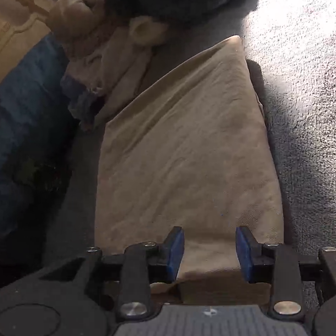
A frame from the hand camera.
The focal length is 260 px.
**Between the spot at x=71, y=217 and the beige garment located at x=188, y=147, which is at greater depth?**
spot at x=71, y=217

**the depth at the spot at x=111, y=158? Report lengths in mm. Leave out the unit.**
335

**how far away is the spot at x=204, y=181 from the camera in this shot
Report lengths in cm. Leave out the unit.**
19.4

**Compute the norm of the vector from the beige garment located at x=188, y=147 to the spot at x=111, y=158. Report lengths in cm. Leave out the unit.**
14.3

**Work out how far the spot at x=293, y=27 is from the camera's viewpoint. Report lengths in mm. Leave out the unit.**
217

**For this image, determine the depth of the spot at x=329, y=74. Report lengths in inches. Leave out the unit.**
6.6

